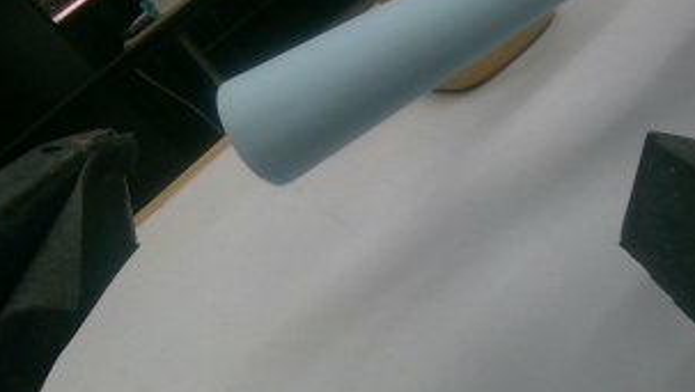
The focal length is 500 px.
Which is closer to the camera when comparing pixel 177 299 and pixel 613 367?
pixel 613 367

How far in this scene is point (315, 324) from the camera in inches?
7.64

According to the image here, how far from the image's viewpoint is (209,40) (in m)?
1.593

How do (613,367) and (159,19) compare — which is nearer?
(613,367)

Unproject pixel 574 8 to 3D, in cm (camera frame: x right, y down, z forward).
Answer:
(11.7, -9.7, 25.1)

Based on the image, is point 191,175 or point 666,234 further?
point 191,175

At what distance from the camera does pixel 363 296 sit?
189 mm

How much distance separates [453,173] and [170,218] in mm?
234

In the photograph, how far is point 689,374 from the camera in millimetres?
110

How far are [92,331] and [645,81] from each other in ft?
1.037

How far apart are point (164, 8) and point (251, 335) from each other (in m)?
1.152

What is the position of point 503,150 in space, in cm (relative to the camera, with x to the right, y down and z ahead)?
(6.4, -1.9, 20.3)

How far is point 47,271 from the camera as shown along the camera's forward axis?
0.067 m

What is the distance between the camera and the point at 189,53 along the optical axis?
5.076 feet

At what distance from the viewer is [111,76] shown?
1.008 meters

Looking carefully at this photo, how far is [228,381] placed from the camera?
0.199 metres

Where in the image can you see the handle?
(407, 51)

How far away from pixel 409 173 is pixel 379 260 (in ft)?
0.164
